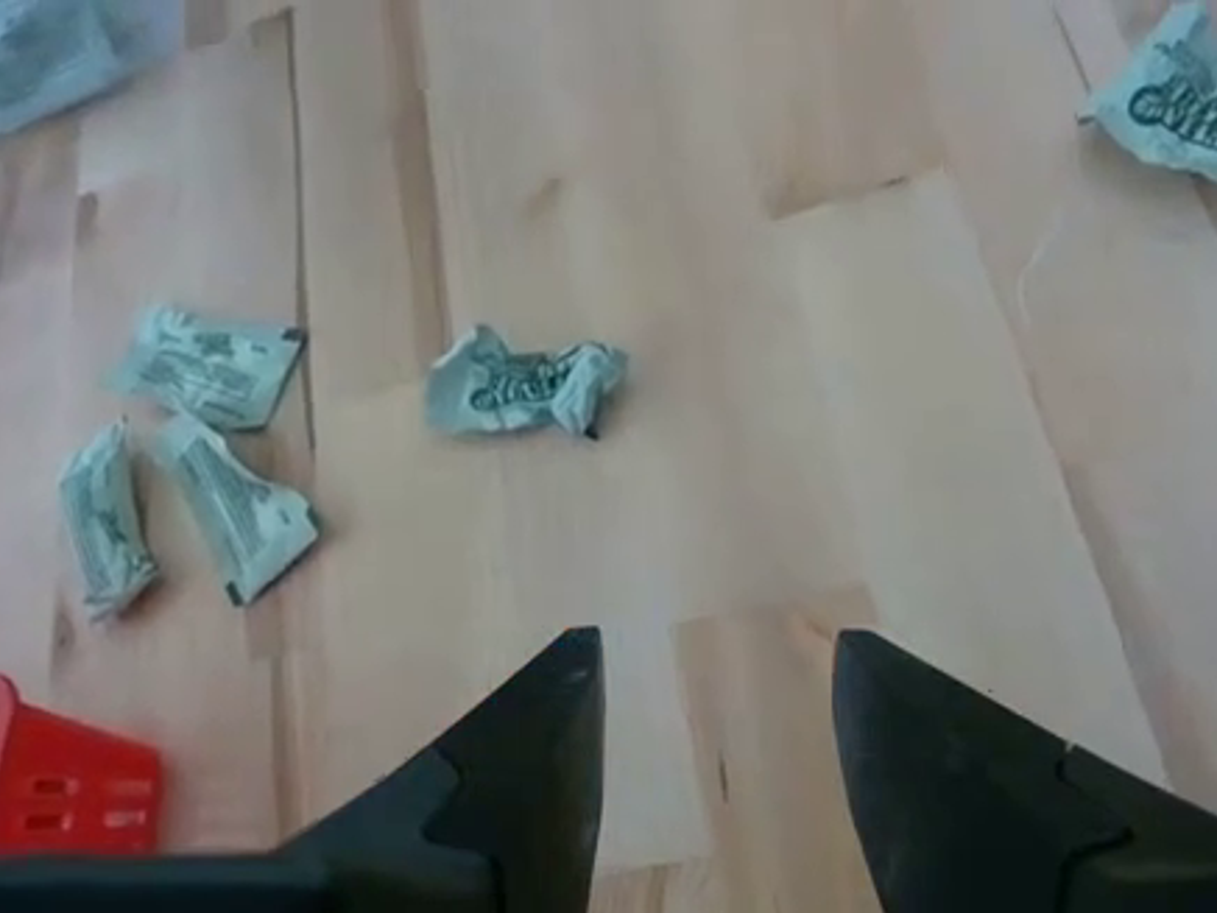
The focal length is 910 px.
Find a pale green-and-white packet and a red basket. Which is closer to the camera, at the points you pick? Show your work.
Pale green-and-white packet: at (255, 515), depth ≈ 23.5 cm
Red basket: at (68, 780), depth ≈ 19.2 cm
Compare the depths: 19.2 < 23.5
Answer: red basket
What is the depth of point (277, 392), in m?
0.250
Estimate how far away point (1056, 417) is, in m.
0.188
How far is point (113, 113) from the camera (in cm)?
30.9
